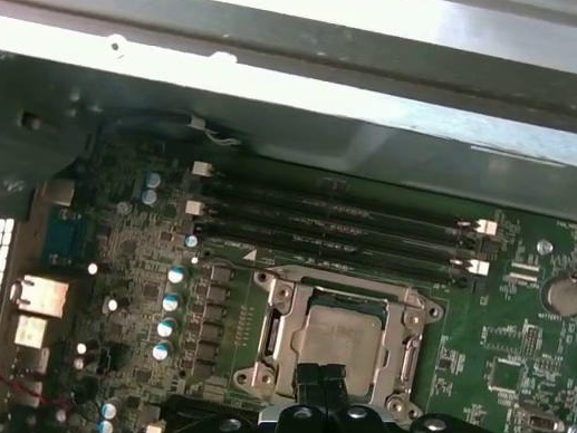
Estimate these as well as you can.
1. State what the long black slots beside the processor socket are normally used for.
Holding memory (RAM) modules
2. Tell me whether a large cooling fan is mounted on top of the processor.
No, the processor's metal top is exposed with no fan on it.
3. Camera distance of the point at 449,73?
About 3.6 inches.
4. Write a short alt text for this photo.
A robot gripper hovers over a processor on a green computer motherboard inside a metal case.
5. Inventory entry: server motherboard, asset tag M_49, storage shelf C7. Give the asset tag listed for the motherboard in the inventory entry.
M_49
